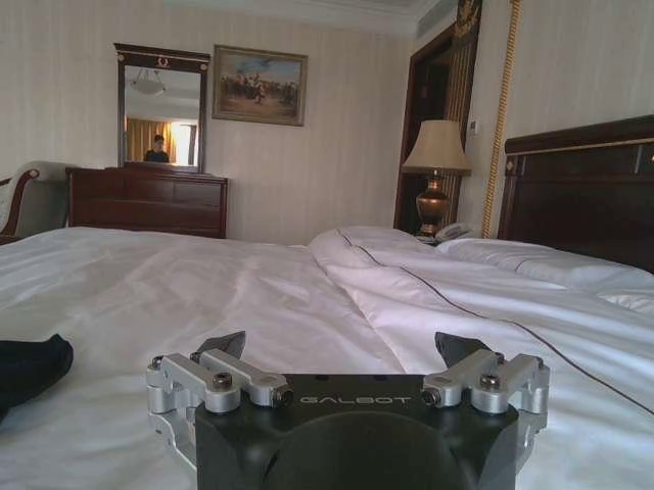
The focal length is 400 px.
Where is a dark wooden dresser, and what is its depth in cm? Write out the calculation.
Position in the image: (137, 199)
Endpoints: (70, 195), (226, 207)
Apparent span = √((226 - 70)² + (207 - 195)²) = 156 px
Real span ≈ 110.1 cm
Depth = focal length · real span / apparent span = 400 · 110.1 / 156 = 282.3 cm
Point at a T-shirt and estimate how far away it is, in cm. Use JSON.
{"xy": [153, 155], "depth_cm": 332.4}
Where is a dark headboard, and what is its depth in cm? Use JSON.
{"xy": [579, 183], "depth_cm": 159.9}
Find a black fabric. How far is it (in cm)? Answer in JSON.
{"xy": [33, 366], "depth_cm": 48.0}
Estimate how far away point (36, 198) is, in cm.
273.0
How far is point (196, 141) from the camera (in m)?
3.36
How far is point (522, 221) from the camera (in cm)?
193.6
